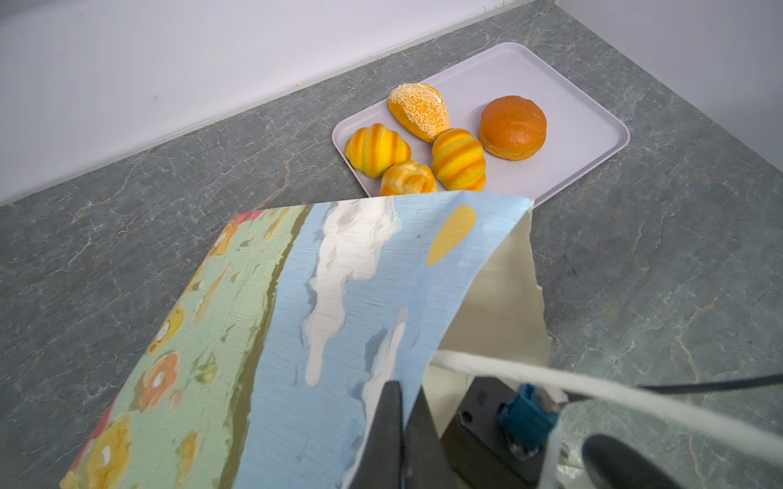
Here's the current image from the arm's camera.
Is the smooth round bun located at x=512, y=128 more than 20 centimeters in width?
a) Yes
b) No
b

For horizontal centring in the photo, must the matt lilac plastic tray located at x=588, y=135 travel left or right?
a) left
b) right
a

